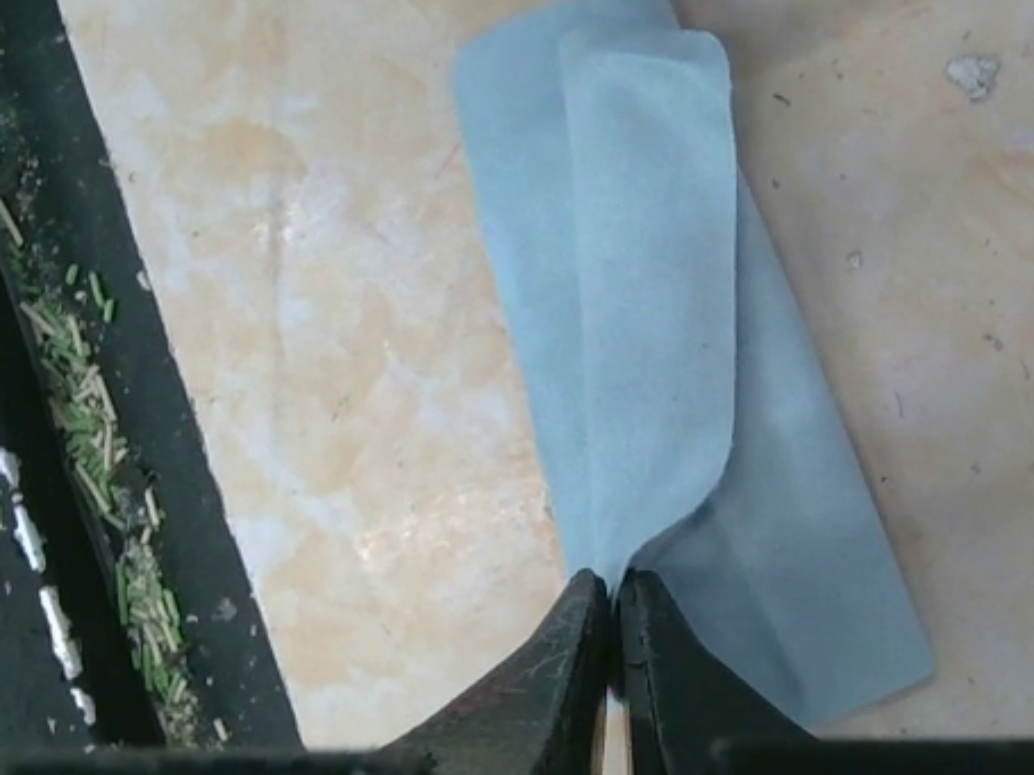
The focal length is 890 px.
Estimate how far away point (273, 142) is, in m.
0.179
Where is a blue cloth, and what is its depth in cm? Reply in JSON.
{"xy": [641, 303], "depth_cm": 16.1}
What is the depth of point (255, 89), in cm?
18.0
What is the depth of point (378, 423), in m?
0.175
